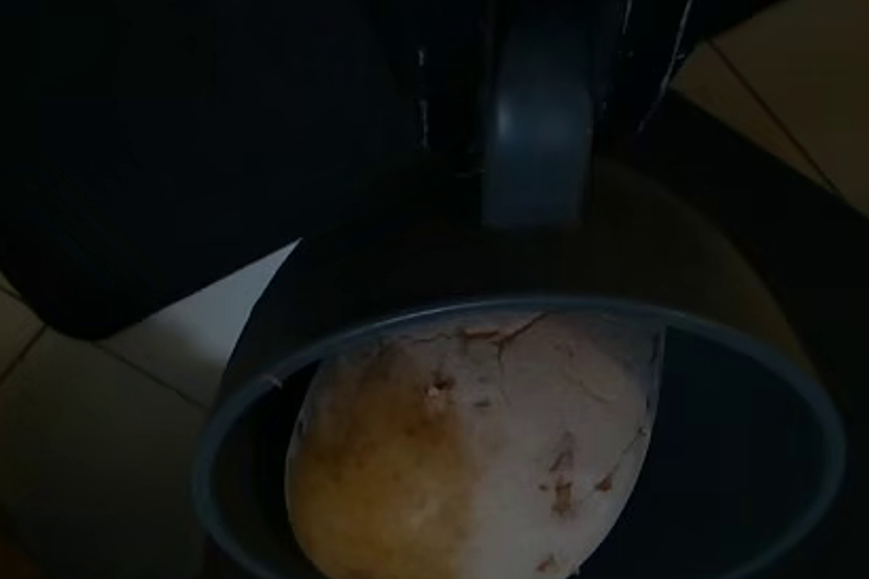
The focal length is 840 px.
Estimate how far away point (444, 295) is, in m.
0.08
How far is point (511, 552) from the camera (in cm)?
10.7
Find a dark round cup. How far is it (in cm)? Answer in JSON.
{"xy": [397, 276], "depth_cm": 8.2}
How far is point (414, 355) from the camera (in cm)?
9.7
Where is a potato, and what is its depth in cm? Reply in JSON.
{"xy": [469, 450], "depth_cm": 9.9}
